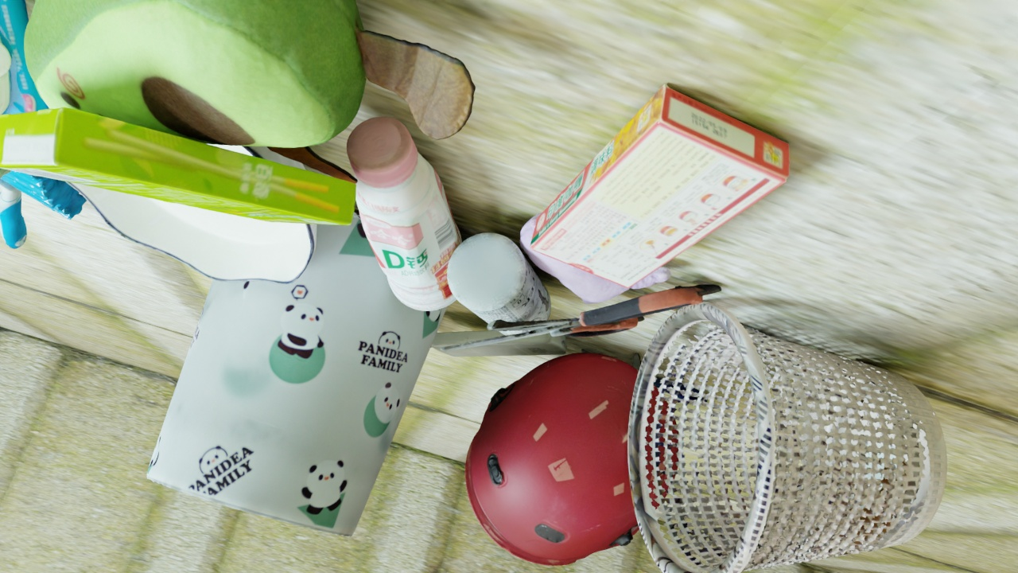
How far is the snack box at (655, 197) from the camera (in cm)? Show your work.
Opposite edges: (522, 240), (788, 147)
Actual span parallel to the image plane ≈ 16.4 cm
Span in the image = √((788 − 522)² + (240 − 147)²) = 282 px
Focal length ≈ 730 px
Distance from the camera = focal length × actual span ÷ span in the image = 730 × 16.4 ÷ 282 = 42.5 cm
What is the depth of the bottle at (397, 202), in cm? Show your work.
Opposite edges: (371, 118), (438, 310)
Actual span parallel to the image plane ≈ 14.5 cm
Span in the image = √((438 − 371)² + (310 − 118)²) = 203 px
Distance from the camera = focal length × actual span ÷ span in the image = 730 × 14.5 ÷ 203 = 52.1 cm
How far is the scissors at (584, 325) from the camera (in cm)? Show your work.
Opposite edges: (432, 346), (719, 291)
Actual span parallel to the image plane ≈ 23.4 cm
Span in the image = √((719 − 432)² + (346 − 291)²) = 292 px
Distance from the camera = focal length × actual span ÷ span in the image = 730 × 23.4 ÷ 292 = 58.5 cm
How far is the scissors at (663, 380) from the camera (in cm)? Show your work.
Opposite edges: (633, 359), (705, 401)
Actual span parallel to the image plane ≈ 9.9 cm
Span in the image = √((705 − 633)² + (401 − 359)²) = 83 px
Distance from the camera = focal length × actual span ÷ span in the image = 730 × 9.9 ÷ 83 = 87.1 cm
